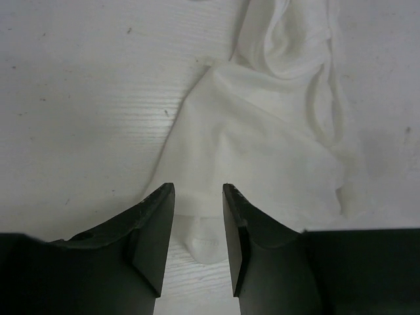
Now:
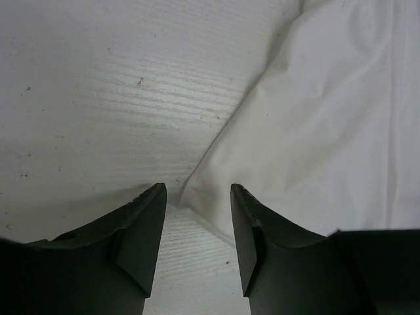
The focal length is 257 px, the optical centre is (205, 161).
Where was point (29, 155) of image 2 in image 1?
[45, 84]
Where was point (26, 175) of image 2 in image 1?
[44, 100]
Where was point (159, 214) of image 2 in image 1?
on the gripper
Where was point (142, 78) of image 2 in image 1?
[130, 28]
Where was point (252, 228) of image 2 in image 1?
on the gripper
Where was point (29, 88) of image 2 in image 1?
[44, 35]
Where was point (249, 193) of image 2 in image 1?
on the gripper
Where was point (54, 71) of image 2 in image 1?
[62, 22]
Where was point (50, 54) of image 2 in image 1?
[59, 10]
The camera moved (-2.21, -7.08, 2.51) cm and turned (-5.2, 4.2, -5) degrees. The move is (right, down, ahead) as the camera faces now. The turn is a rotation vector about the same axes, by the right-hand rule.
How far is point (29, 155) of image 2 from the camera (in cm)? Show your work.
Match in image 1: (45, 84)
Lens distortion: small
With the camera's turn undone = (45, 84) rotated by (5.2, -4.2, 5) degrees = (20, 37)
Disparity in y = 37 - 155 = -118 px
Pixels from centre = 37 - 161 = -124 px
Depth = (focal length × move down - pixels from centre × move ahead) / disparity = (257 × (-7.08) - (-124) × 2.51) / (-118) = (-1819.56 - (-311.24)) / (-118) = -1508.32 / (-118) = 12.8 cm
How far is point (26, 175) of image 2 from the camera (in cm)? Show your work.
Match in image 1: (44, 100)
Lens distortion: small
With the camera's turn undone = (44, 100) rotated by (5.2, -4.2, 5) degrees = (19, 55)
Disparity in y = 55 - 175 = -120 px
Pixels from centre = 55 - 161 = -106 px
Depth = (focal length × move down - pixels from centre × move ahead) / disparity = (257 × (-7.08) - (-106) × 2.51) / (-120) = (-1819.56 - (-266.06)) / (-120) = -1553.5 / (-120) = 12.9 cm
